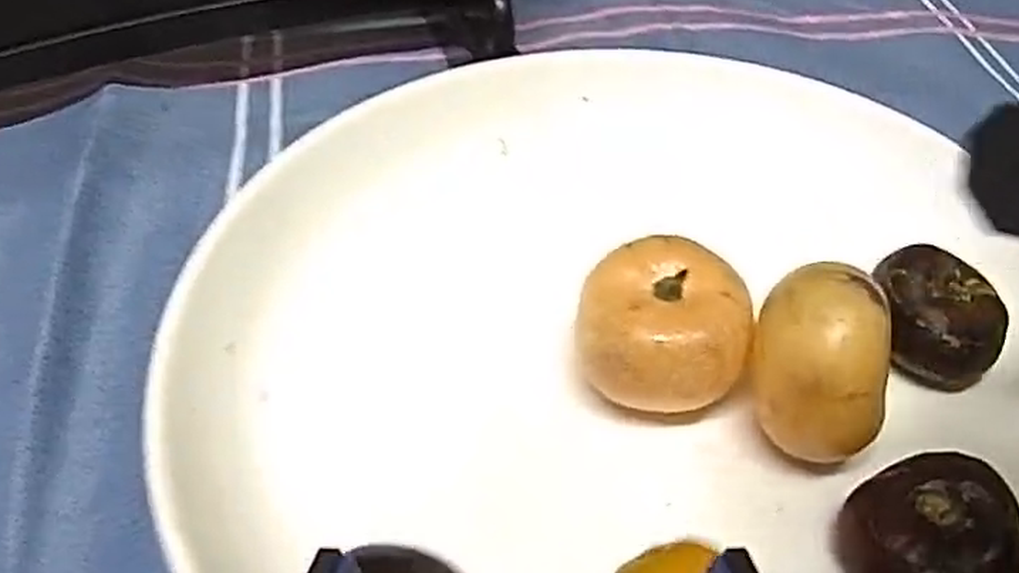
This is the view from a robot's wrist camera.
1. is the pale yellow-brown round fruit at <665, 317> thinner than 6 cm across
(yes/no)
Yes.
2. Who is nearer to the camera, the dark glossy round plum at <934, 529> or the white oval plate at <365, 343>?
The dark glossy round plum is in front.
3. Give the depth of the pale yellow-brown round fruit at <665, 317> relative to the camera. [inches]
Looks like 7.7 in.
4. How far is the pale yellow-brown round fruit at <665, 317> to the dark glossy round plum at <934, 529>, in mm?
approx 76 mm
